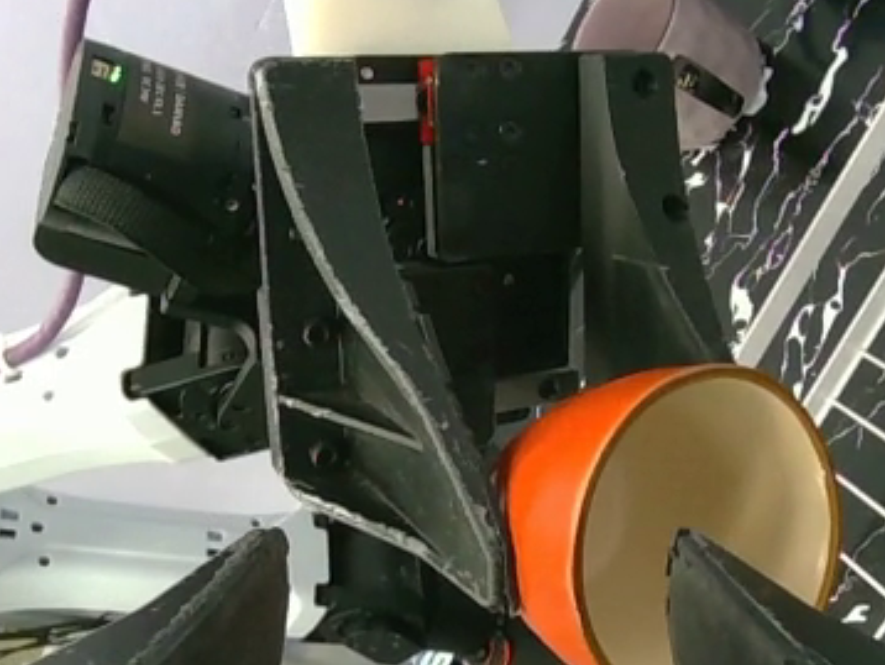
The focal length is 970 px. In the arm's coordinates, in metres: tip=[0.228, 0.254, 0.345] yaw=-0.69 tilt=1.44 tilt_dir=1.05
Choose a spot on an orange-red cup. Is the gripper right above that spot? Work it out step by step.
Orange-red cup: at (710, 451)
Spot straight below the gripper: (566, 570)
Gap right in the image ≈ 0.011 m
Gap up in the image ≈ 0.026 m
Image right, in the arm's axes = (cos(yaw), sin(yaw)) = (cos(-0.69), sin(-0.69)) = (0.771, -0.637)
Image up, in the arm's axes = (-sin(yaw), cos(yaw)) = (0.637, 0.771)
Move = gap right * image right + gap up * image up = 0.011 * (0.771, -0.637) + 0.026 * (0.637, 0.771) = (0.025, 0.013) m
New position = tip + move = (0.228, 0.254) + (0.025, 0.013) = (0.253, 0.267) m
Length of the move = sqrt(0.025^2 + 0.013^2) = 0.028 m
Lined up (within 0.02 m)? 0.028 >= 0.02, so no
